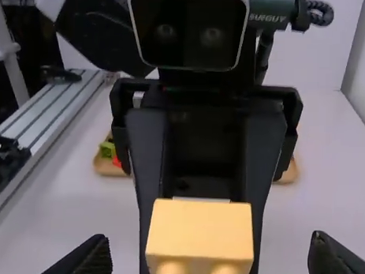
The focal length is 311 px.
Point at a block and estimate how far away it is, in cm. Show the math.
Pixel: (199, 243)
Opposite edges: (146, 248), (253, 254)
Size in pixels = sqrt((253 - 146)**2 + (254 - 248)**2) = 107 px
True size ~ 3.2 cm
Distance = focal length * true size / size in pixels = 311 * 3.2 / 107 = 9.3 cm
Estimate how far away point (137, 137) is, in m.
0.136
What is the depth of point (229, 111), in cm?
14.8
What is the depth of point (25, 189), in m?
0.521
